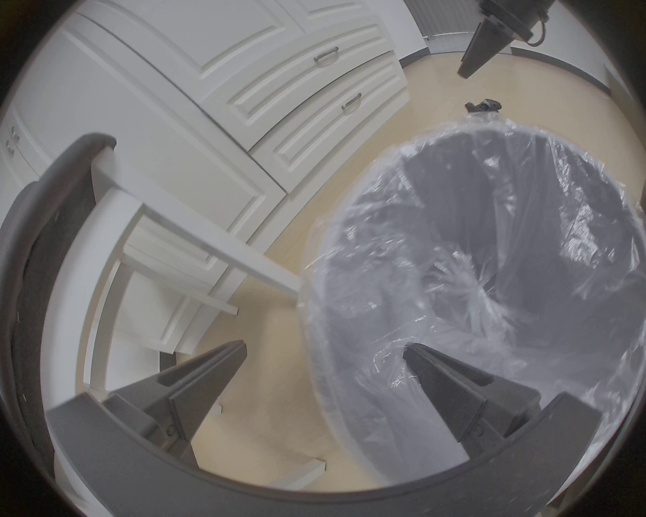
Estimate the distance from the camera to the spot at (251, 119). Answer: 36.0 cm.
Now find how far the spot at (234, 217) is from the spot at (259, 169). Answer: 15.8 cm.
Can you tell if the spot at (259, 169) is closer to the camera than the spot at (321, 186)? Yes or no? Answer: Yes.
Is the camera more than 20 cm away from the spot at (171, 314)? Yes or no? Answer: Yes.
